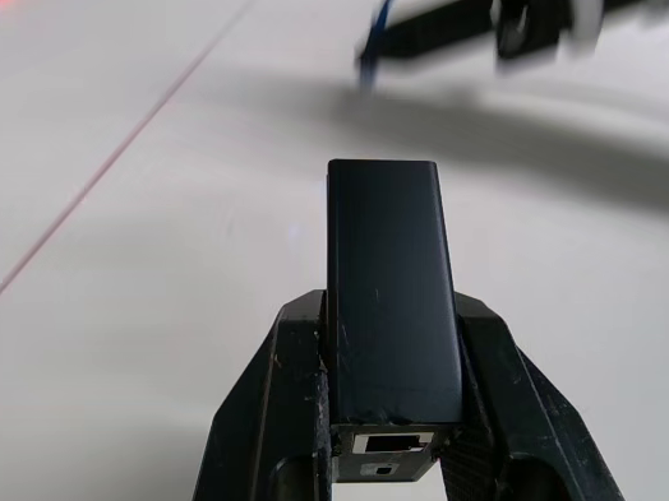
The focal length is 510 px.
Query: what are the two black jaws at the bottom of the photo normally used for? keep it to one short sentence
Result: they're used to grip and hold things.
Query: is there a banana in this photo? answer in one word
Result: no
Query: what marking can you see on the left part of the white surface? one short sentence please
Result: a thin reddish line runs diagonally across it.
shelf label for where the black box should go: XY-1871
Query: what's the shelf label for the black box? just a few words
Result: XY-1871
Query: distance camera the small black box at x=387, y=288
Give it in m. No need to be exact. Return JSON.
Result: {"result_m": 0.08}
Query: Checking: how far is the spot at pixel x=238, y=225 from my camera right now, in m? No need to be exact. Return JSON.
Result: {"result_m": 0.22}
